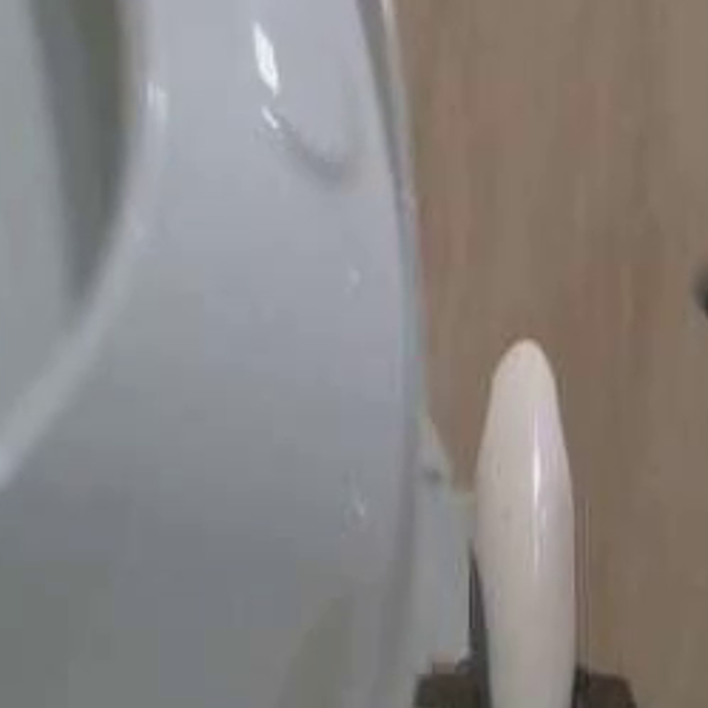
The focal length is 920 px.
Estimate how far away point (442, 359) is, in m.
0.663
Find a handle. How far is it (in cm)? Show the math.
Position in the image: (527, 544)
Edges: (476, 574), (575, 574)
Apparent size = 575 - 476 = 99 px
Real size ≈ 1.8 cm
Distance = focal length × real size / apparent size = 920 × 1.8 / 99 = 16.7 cm
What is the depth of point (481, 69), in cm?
67.4
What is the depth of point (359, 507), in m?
0.228
